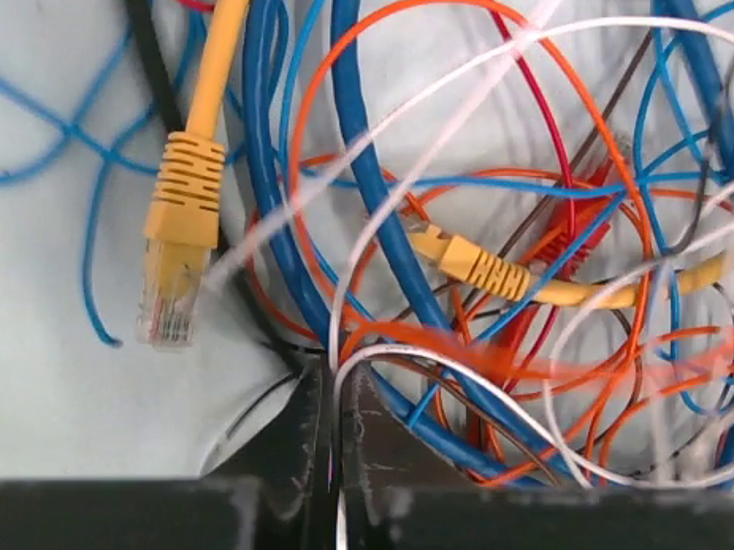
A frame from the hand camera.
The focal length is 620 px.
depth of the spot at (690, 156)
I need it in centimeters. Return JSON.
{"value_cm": 17.6}
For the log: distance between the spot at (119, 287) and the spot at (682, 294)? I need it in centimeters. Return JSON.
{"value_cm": 15.4}
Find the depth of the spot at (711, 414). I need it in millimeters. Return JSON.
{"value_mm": 195}
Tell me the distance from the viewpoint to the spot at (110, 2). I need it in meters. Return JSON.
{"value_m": 0.132}
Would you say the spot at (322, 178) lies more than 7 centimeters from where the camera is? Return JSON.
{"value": true}
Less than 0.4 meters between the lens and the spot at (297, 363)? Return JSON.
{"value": true}
